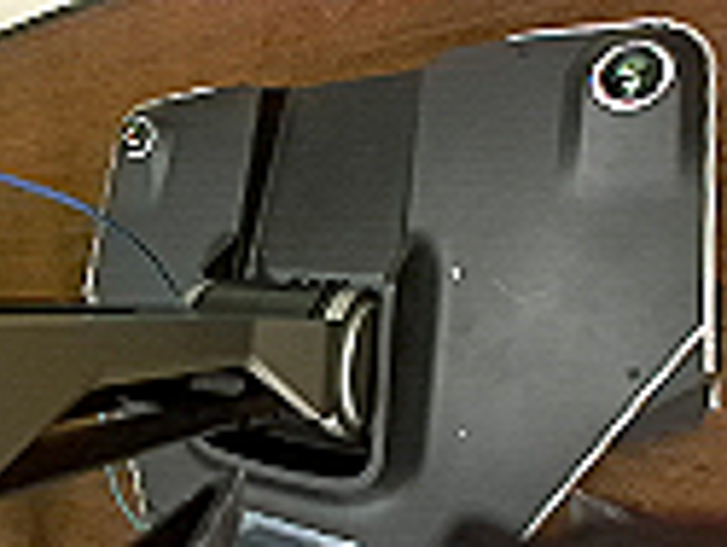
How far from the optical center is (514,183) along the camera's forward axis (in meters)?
0.458

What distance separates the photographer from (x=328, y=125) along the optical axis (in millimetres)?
594

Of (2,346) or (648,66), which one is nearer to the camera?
(2,346)

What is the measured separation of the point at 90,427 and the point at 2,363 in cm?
8.1

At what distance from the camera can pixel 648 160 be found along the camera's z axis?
42.2cm

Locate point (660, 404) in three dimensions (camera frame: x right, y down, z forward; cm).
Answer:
(21.5, 9.5, 39.9)

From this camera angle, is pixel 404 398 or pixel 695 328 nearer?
pixel 695 328

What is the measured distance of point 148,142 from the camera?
63.7cm

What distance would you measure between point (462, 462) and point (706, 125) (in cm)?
31.8

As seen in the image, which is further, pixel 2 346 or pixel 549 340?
pixel 549 340

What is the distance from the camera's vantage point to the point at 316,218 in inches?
22.32

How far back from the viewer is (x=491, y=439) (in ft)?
1.413

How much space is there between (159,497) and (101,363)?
1.261 feet

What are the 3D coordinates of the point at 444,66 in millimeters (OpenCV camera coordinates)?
(76, -194, 500)

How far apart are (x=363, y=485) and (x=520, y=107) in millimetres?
348

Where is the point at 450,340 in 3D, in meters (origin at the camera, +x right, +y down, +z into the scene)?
(0.073, 0.057, 0.452)

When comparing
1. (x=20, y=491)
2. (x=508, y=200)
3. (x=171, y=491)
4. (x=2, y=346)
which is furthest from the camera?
(x=171, y=491)

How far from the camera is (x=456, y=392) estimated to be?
0.444 meters

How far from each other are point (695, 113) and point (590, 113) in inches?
2.80

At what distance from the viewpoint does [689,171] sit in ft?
1.344

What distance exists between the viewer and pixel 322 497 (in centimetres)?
47.3

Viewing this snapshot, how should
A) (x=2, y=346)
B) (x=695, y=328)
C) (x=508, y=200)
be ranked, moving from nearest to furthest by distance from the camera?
1. (x=2, y=346)
2. (x=695, y=328)
3. (x=508, y=200)

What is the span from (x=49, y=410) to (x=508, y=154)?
39.6 centimetres
